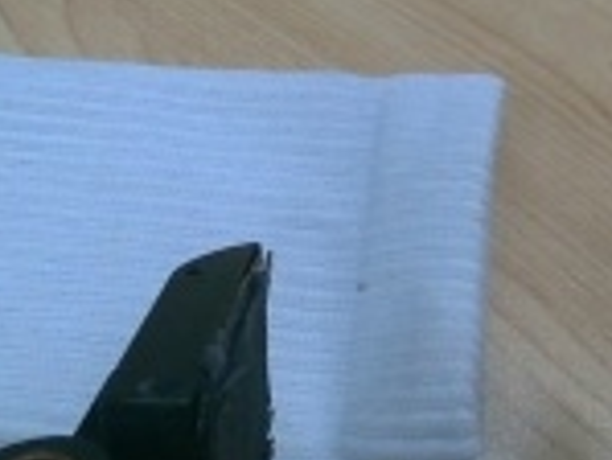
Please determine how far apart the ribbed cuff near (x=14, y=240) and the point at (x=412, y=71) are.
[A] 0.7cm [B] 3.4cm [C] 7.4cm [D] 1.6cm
C

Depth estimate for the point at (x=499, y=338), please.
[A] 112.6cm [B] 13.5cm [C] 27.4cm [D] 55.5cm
B

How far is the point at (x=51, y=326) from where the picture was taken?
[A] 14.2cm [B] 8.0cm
A

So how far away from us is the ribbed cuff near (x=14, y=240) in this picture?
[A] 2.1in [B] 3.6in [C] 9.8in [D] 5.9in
D

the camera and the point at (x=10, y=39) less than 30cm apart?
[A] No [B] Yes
B

